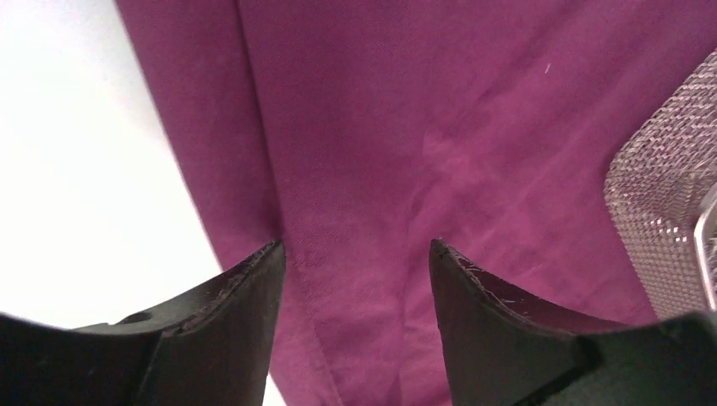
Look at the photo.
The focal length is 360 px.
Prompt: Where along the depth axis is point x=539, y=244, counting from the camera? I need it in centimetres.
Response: 26.2 centimeters

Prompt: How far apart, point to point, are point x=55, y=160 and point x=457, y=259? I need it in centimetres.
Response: 15.2 centimeters

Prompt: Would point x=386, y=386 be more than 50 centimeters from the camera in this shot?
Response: no

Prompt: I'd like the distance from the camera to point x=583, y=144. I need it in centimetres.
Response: 23.5 centimeters

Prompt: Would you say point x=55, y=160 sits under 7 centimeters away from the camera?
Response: no

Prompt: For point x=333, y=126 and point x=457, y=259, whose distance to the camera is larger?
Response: point x=333, y=126

